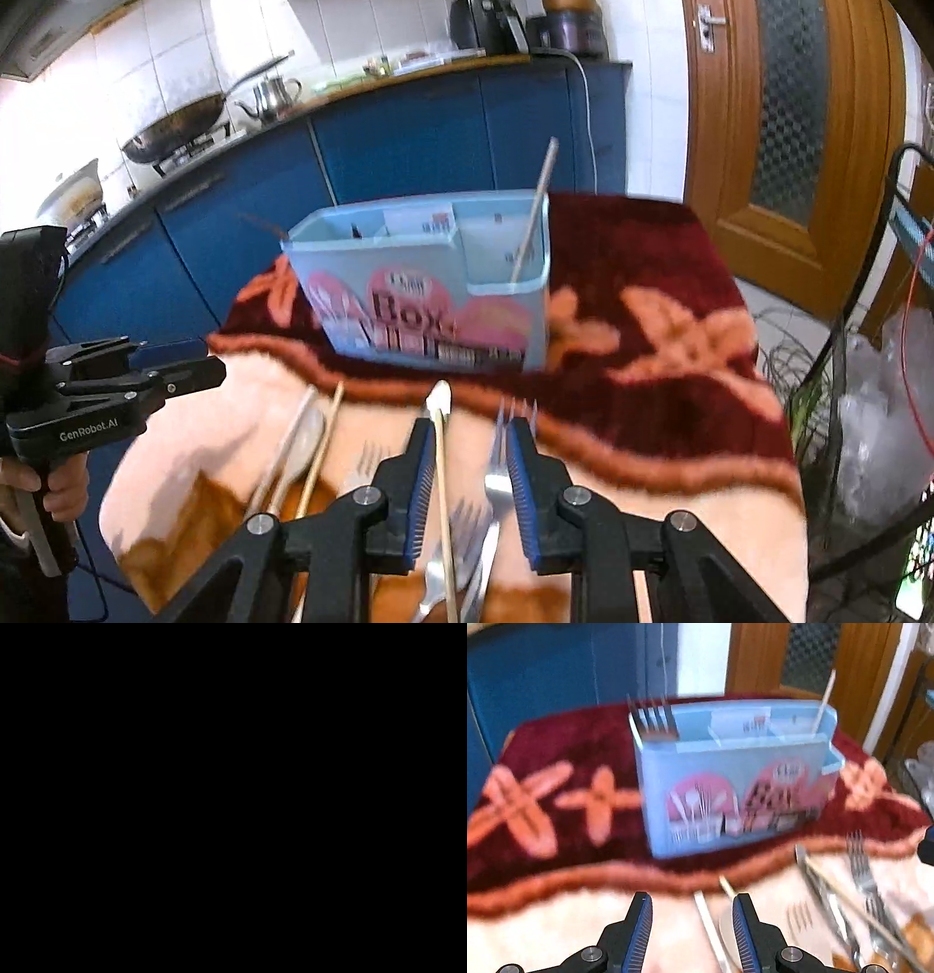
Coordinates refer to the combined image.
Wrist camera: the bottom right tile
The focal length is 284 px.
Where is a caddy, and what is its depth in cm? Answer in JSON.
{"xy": [733, 784], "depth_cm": 20.4}
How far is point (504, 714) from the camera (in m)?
0.537
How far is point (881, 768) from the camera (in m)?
0.374
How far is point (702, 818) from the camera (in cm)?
22.2
